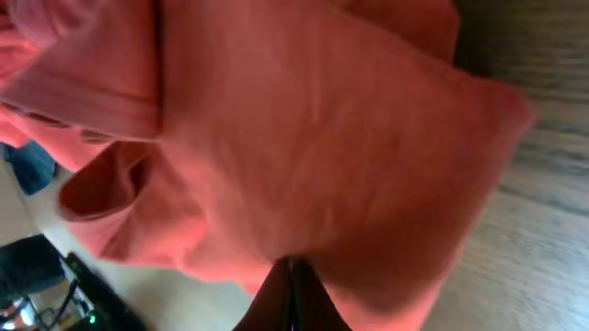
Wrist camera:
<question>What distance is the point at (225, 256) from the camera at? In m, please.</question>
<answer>0.138 metres</answer>
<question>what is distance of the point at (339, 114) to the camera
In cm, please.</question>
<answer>9.6 centimetres</answer>
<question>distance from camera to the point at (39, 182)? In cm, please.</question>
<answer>43.1 centimetres</answer>
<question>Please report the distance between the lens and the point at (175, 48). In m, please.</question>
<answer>0.124 metres</answer>
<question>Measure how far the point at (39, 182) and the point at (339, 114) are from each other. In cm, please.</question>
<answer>51.2 centimetres</answer>
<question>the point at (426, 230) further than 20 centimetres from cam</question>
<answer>No</answer>
